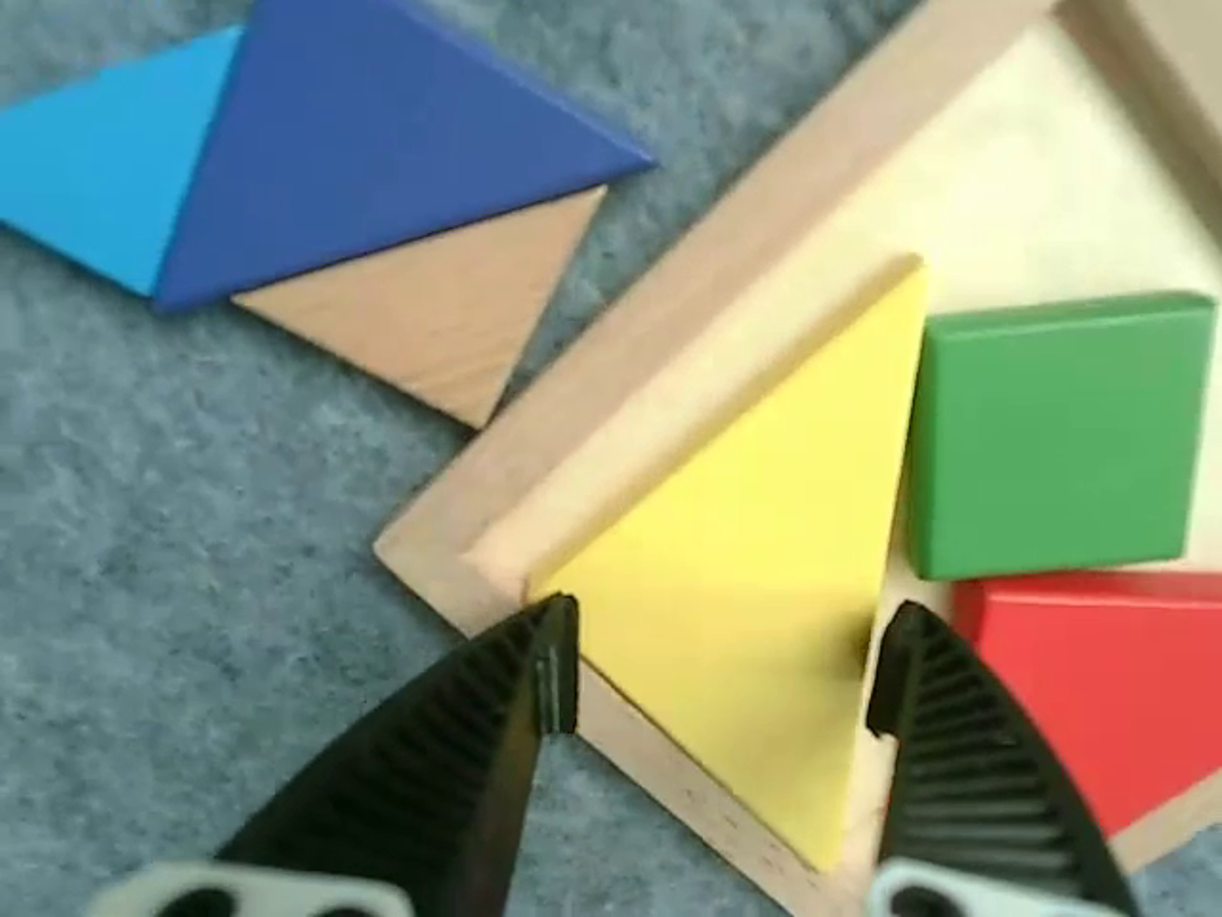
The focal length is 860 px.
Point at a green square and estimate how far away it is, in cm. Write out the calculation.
Location: (1060, 430)
Endpoints: (1052, 305), (1074, 568)
Apparent span = √((1074 − 1052)² + (568 − 305)²) = 264 px
Actual span ≈ 3.5 cm
Distance from the camera = focal length × actual span / apparent span = 860 × 3.5 / 264 = 11.4 cm
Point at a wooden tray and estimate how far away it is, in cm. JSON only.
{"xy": [631, 325], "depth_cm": 10.7}
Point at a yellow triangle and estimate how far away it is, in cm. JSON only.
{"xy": [745, 575], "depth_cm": 11.8}
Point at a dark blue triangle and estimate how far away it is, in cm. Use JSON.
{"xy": [365, 134], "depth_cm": 9.9}
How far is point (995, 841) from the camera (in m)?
0.080
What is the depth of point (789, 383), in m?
0.109
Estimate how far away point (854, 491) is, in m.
0.112
